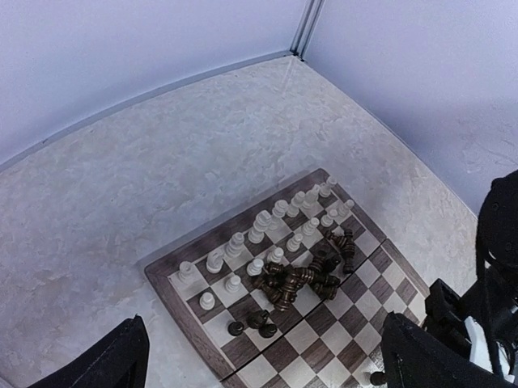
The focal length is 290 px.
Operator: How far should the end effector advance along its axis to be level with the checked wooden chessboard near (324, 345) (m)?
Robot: about 0.115m
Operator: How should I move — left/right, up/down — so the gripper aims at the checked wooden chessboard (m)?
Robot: 0.070m right and 0.184m down
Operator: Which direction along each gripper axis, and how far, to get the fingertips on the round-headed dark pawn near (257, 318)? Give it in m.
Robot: 0.003m left, 0.132m down and 0.115m forward
